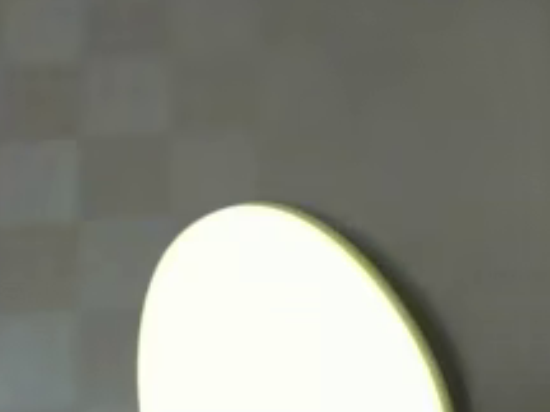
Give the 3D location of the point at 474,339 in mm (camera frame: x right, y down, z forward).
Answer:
(27, 18, 107)

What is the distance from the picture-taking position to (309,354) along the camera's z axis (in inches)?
3.94

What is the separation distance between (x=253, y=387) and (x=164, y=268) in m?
0.020

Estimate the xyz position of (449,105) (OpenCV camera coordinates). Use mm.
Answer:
(25, -15, 120)

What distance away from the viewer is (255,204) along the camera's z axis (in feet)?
0.376

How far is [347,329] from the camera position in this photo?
0.332ft

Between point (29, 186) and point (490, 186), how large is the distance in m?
0.065

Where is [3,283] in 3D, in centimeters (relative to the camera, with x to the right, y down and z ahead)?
(-3.6, 1.1, 11.3)

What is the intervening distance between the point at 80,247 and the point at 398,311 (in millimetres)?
44

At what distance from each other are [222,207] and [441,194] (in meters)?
0.031

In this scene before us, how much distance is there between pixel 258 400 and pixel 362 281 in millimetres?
20

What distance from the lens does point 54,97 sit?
0.122 metres

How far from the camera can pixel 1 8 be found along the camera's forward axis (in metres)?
0.128

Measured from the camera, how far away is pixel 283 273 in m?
0.105

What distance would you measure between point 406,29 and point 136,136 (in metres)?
0.043

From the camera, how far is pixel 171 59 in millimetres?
124

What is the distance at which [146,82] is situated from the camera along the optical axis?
123 millimetres

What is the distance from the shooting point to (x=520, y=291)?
0.359 feet
